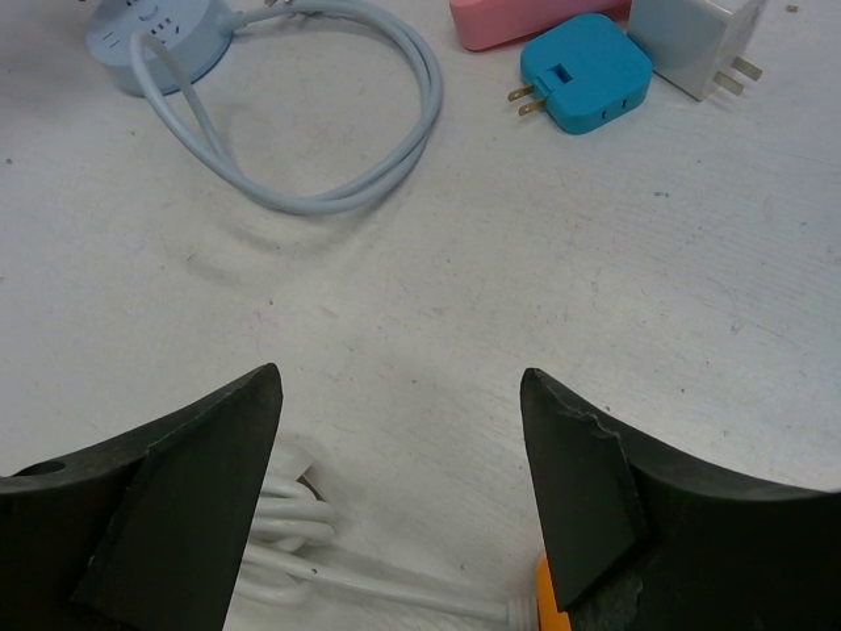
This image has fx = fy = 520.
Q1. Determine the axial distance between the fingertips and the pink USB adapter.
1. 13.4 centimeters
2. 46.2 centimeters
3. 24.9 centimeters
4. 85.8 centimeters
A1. 3.

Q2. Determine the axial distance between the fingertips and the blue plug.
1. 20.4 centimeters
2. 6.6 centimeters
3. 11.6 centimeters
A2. 1.

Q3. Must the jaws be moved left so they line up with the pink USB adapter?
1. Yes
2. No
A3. 2.

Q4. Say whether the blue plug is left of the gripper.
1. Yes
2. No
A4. 2.

